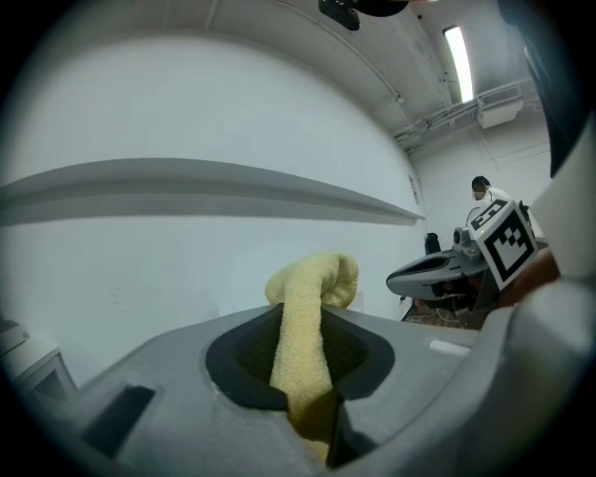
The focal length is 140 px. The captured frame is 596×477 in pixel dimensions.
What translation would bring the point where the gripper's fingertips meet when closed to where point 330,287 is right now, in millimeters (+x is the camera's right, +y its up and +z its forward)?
(21, 7, 12)

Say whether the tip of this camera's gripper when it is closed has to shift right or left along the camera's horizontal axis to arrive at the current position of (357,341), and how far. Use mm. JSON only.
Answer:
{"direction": "right", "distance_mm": 22}

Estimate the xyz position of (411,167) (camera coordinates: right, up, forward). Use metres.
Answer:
(2.566, 1.573, 2.509)

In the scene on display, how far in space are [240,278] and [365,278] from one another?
92.1cm

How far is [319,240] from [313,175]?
1.215 feet

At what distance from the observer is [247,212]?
2.016 feet

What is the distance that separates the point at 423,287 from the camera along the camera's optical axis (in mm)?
130

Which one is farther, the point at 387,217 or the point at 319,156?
the point at 387,217

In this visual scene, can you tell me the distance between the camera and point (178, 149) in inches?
13.52

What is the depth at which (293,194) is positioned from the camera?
0.777 metres

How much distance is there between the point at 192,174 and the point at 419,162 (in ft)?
13.708

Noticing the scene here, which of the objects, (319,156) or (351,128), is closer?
(319,156)

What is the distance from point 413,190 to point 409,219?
2.025ft

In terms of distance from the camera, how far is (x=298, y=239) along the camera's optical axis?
74.4 cm

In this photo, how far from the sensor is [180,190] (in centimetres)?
46.3

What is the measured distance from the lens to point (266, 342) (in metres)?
0.077

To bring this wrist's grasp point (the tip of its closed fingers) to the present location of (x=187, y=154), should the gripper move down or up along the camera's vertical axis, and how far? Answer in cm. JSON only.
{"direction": "up", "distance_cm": 33.0}

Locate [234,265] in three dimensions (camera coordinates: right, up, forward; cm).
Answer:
(-26.7, -12.0, 54.9)

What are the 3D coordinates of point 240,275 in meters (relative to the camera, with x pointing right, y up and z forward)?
(-0.243, -0.165, 0.556)

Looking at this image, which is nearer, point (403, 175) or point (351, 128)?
point (351, 128)

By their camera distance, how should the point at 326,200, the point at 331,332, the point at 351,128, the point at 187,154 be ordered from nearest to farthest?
1. the point at 331,332
2. the point at 187,154
3. the point at 326,200
4. the point at 351,128

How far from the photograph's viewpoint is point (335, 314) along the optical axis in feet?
0.286

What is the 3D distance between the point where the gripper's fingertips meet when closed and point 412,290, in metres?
0.144

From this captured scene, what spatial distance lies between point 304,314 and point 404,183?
2427mm

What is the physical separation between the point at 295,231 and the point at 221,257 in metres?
0.386

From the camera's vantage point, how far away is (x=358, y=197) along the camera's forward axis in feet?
3.191

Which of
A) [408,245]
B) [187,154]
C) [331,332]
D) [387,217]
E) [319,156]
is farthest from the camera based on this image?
[408,245]
